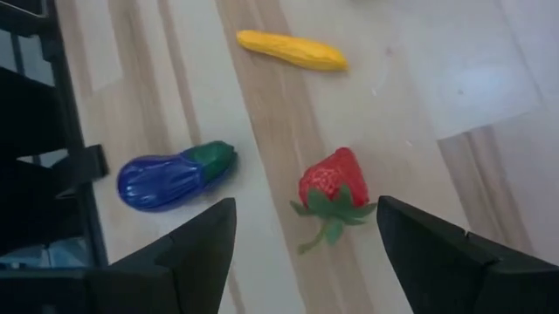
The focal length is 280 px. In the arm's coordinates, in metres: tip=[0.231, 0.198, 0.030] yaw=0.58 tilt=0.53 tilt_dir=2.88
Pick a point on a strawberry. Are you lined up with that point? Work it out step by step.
Strawberry: pixel (333, 186)
Where the gripper would land: (317, 202)
Offset right in the image ≈ 0.006 m
Offset up in the image ≈ 0.007 m
Image right, in the arm's axes = (cos(yaw), sin(yaw)) = (cos(0.58), sin(0.58)) = (0.836, 0.548)
Image up, in the arm's axes = (-sin(yaw), cos(yaw)) = (-0.548, 0.836)
Move = offset right * image right + offset up * image up = 0.006 * (0.836, 0.548) + 0.007 * (-0.548, 0.836) = (0.001, 0.009) m
Goal = tip + move = (0.231, 0.198) + (0.001, 0.009) = (0.232, 0.207) m
Length of the move = sqrt(0.001^2 + 0.009^2) = 0.009 m
Lined up (within 0.02 m)? 0.009 < 0.02, so yes
